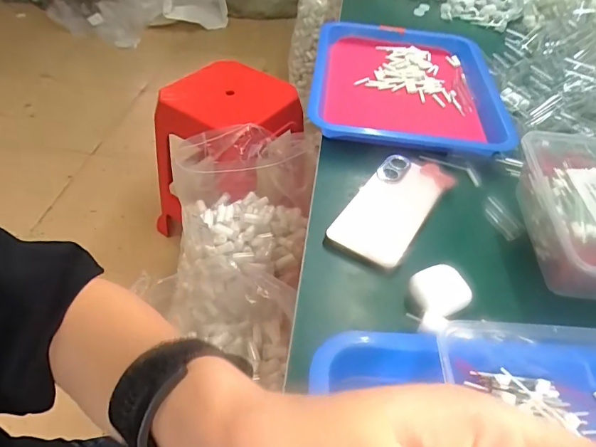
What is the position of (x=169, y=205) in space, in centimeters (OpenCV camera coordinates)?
(-40.3, -5.7, 129.7)

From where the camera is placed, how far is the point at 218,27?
7.566ft

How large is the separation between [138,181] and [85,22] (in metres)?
1.031

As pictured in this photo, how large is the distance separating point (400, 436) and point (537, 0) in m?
1.037

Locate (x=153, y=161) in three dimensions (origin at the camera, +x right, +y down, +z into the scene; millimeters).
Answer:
(-467, -200, 1340)

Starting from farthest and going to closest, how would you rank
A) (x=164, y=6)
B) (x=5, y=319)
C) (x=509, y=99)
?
(x=164, y=6) > (x=509, y=99) > (x=5, y=319)

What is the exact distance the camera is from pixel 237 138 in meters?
0.930

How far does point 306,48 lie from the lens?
173.1 cm

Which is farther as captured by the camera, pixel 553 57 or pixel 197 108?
pixel 197 108

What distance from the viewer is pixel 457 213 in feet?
1.437

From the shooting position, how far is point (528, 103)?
0.598m

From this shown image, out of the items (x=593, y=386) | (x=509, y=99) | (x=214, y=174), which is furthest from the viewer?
(x=214, y=174)

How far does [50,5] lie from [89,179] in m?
1.211

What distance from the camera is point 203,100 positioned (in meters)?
1.080

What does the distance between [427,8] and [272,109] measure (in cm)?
40.8

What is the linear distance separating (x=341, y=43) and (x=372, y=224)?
38.0 cm

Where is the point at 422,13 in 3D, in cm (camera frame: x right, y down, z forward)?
(26.1, -43.9, 86.3)

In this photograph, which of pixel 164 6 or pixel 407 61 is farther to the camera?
pixel 164 6

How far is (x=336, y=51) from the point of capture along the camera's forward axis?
67.2cm

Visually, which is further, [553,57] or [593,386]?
[553,57]

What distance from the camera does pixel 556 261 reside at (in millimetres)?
361

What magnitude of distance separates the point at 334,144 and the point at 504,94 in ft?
0.865

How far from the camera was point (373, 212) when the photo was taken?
456 millimetres
